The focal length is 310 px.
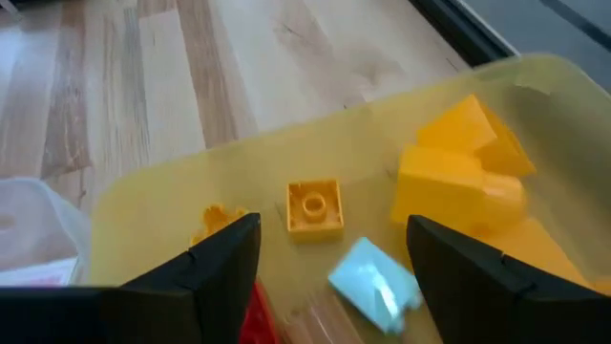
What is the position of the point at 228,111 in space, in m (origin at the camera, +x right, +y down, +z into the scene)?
(-0.065, -0.052, 0.260)

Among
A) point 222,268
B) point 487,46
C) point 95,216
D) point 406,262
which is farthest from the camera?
point 487,46

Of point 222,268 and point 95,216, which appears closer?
point 222,268

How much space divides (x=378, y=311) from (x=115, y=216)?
14.0cm

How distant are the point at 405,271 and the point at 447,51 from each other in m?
0.205

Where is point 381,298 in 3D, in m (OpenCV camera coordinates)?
(0.039, 0.065, 0.160)

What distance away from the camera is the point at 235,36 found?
31.1cm

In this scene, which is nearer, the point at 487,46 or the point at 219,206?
the point at 219,206

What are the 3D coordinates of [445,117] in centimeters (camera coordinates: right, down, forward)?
(7.7, -3.1, 17.1)

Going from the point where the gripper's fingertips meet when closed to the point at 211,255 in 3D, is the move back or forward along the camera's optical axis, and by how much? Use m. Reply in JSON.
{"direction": "back", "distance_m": 0.037}

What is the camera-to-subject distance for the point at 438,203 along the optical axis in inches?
5.86

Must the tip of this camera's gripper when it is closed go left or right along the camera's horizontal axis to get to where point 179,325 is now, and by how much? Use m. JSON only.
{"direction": "left", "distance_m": 0.032}

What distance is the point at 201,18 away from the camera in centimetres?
33.3

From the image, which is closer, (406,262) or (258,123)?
(406,262)

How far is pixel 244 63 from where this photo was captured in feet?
0.946

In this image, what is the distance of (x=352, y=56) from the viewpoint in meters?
0.279

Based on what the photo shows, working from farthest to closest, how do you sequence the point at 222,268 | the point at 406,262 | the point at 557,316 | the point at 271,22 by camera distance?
the point at 271,22 → the point at 406,262 → the point at 222,268 → the point at 557,316

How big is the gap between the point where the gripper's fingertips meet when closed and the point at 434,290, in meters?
0.037

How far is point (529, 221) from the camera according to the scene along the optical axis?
15.5 cm

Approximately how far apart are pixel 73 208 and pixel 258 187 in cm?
13.8

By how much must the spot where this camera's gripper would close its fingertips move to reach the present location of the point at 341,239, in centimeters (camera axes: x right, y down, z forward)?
(1.1, 2.3, 8.5)

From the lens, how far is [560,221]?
0.185 meters

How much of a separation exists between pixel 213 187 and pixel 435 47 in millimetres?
226

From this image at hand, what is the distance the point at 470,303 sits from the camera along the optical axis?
0.072m

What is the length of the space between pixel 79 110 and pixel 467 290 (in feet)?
1.080

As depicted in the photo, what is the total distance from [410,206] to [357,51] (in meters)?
0.180

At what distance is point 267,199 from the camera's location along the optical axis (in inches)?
8.46
